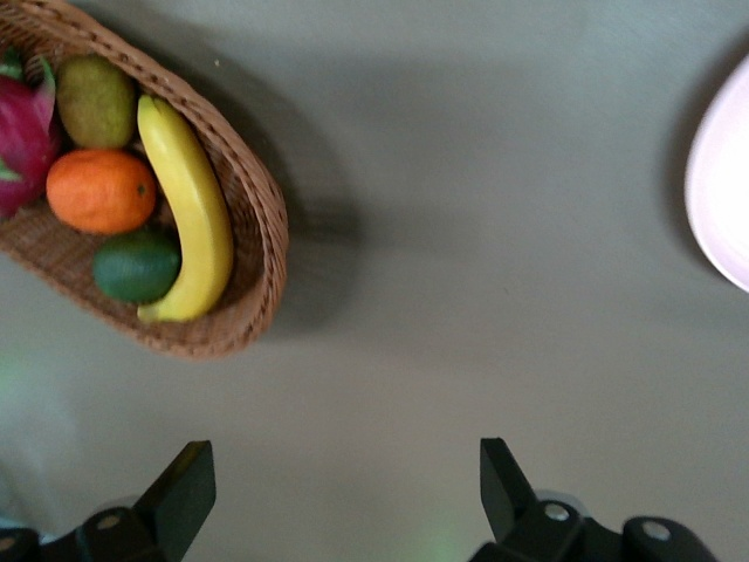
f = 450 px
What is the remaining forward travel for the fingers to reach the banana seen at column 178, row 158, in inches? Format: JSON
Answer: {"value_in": 7.6}
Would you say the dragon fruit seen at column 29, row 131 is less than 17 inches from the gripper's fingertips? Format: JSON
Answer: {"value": true}
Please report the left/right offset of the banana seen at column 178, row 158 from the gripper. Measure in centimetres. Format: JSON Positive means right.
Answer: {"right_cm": -13.7}
